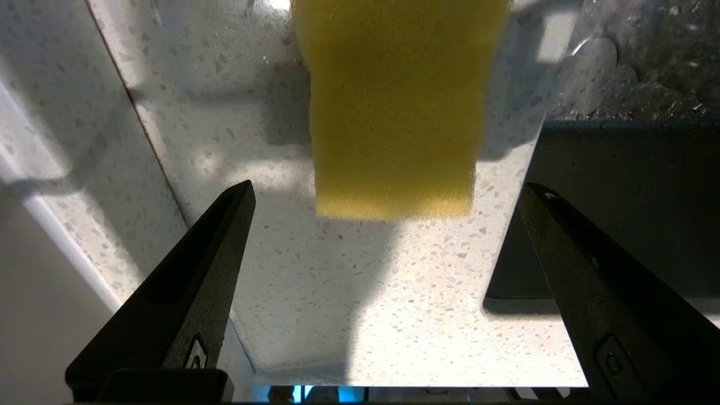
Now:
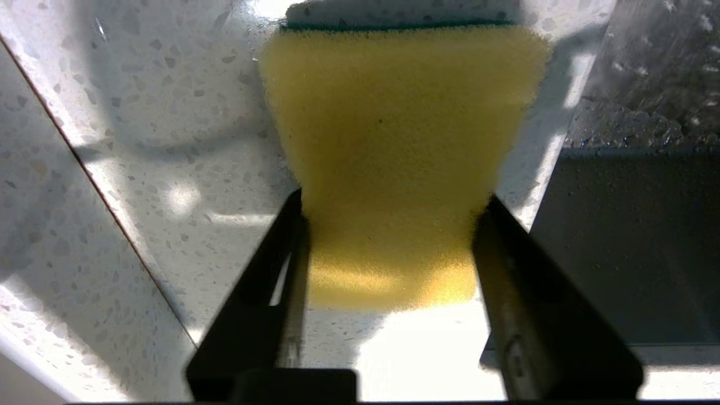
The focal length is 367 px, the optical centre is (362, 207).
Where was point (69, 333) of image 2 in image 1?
[105, 221]
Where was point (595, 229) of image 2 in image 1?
[598, 194]
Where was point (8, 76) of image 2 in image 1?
out of view
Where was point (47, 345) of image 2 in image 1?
[85, 230]
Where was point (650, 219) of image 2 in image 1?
[653, 186]
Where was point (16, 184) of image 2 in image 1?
[65, 71]
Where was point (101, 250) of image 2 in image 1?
[133, 156]
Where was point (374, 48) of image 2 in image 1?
out of view
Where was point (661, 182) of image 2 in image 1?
[664, 153]
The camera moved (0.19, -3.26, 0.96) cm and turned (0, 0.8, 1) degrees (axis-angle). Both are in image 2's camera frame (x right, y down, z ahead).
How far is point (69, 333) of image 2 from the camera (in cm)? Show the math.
In image 1: (105, 221)
Lens distortion: small
Without the rotation = (105, 221) rotated by (0, -0.8, -1) degrees = (98, 226)
Disparity in y = 226 - 333 = -107 px
Pixels from centre = 226 - 207 = 19 px
Depth = (focal length * move down - pixels from centre * move ahead) / disparity = (367 * (-3.26) - 19 * 0.96) / (-107) = (-1196.42 - 18.24) / (-107) = -1214.66 / (-107) = 11.4 cm
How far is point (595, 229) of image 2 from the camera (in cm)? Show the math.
In image 1: (598, 194)
Lens distortion: small
Without the rotation = (598, 194) rotated by (0, -0.8, -1) degrees = (591, 190)
Disparity in y = 190 - 229 = -39 px
Pixels from centre = 190 - 207 = -17 px
Depth = (focal length * move down - pixels from centre * move ahead) / disparity = (367 * (-3.26) - (-17) * 0.96) / (-39) = (-1196.42 - (-16.32)) / (-39) = -1180.1 / (-39) = 30.3 cm
